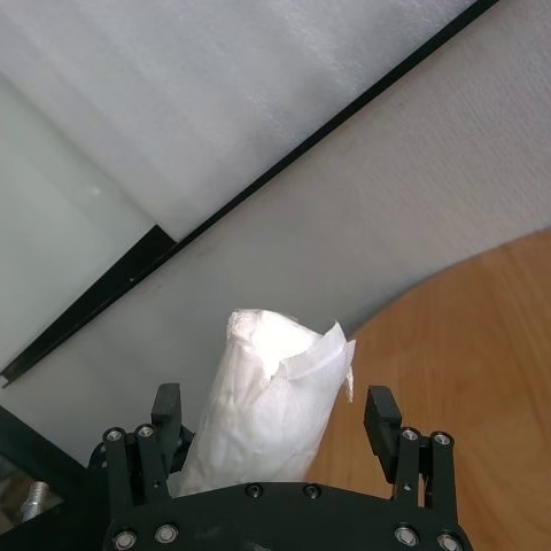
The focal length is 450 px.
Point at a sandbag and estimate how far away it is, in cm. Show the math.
Pixel: (266, 402)
Edge pixels: (210, 392), (323, 432)
Size in the image = sqrt((323 - 210)^2 + (432 - 392)^2) = 120 px
Real size ≈ 4.2 cm
Depth = focal length * real size / size in the image = 450 * 4.2 / 120 = 15.8 cm
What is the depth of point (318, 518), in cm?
10.5
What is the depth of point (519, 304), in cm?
45.0
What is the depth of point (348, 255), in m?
0.646
